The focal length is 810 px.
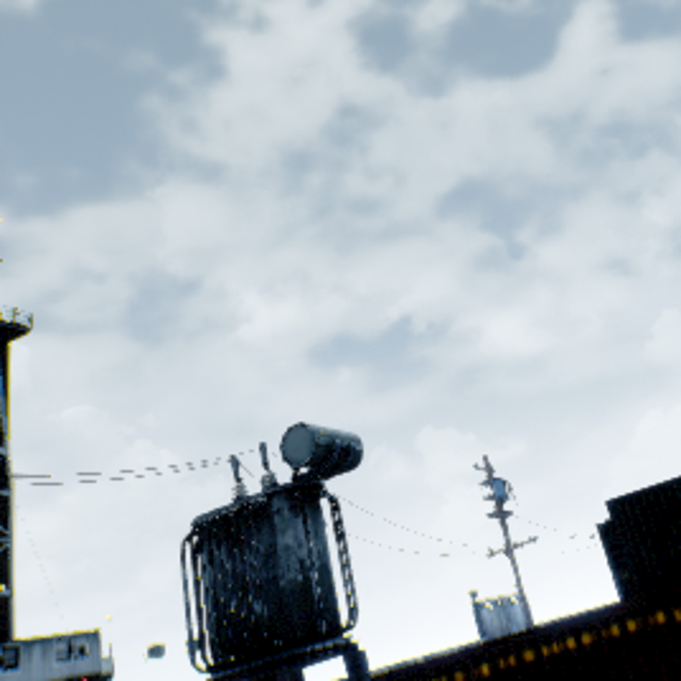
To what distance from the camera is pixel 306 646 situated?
1557 centimetres

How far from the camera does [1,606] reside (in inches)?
1789

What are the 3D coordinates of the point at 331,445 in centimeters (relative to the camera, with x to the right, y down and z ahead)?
(-1, 187, 1646)

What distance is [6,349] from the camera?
50.3 meters

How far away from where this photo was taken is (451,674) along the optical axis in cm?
1721

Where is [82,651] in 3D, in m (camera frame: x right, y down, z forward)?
(-10.96, 13.28, 41.45)

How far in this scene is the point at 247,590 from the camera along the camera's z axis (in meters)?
16.6

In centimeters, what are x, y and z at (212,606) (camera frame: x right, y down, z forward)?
(-221, 478, 1698)

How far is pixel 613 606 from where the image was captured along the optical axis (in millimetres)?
15663

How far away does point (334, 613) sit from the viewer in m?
16.1

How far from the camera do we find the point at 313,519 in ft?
54.3

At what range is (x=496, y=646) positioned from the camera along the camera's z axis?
16758 mm
